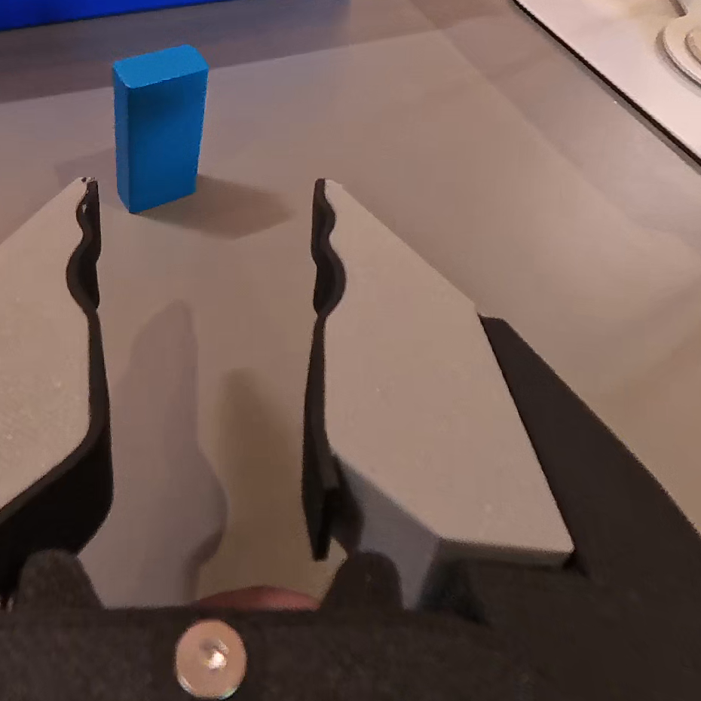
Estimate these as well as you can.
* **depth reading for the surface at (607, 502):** 7.9 cm.
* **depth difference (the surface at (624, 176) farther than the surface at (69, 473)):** 24.0 cm.
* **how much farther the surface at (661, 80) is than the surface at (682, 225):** 5.0 cm.
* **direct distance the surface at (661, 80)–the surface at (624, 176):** 8.6 cm.
